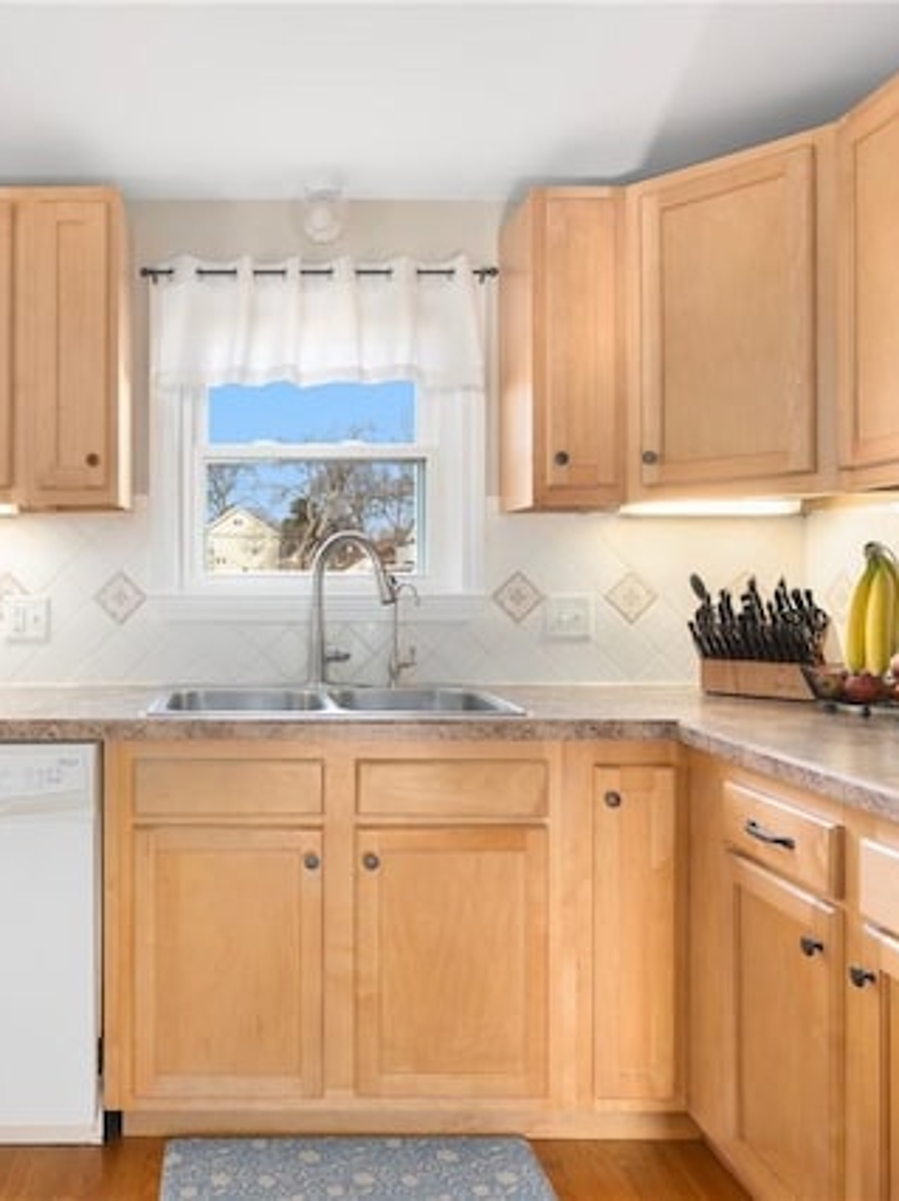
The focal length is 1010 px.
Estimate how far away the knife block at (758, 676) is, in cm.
248.2
